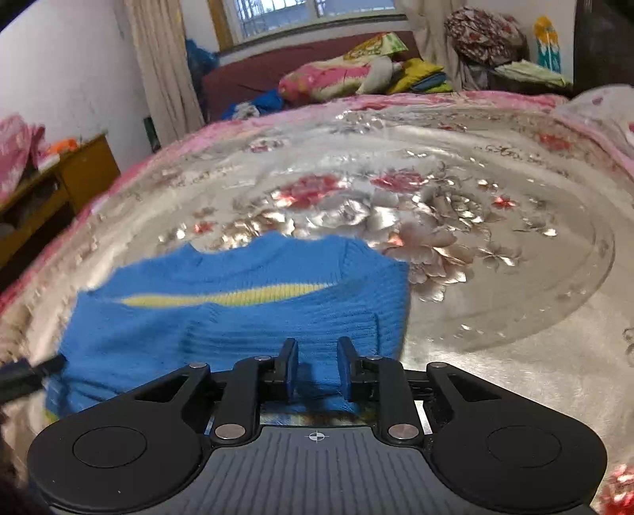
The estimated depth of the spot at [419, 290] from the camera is 23.3 centimeters.
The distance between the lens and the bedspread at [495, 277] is 22.5 centimeters.
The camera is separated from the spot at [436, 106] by 69.9 centimeters.
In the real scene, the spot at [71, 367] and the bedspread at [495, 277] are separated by 40.0 centimeters, point to point.
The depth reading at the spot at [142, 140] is 195.4 centimeters.
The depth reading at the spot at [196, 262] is 30.9 centimeters.
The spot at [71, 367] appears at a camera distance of 19.7 centimeters.
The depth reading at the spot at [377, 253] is 26.1 centimeters.
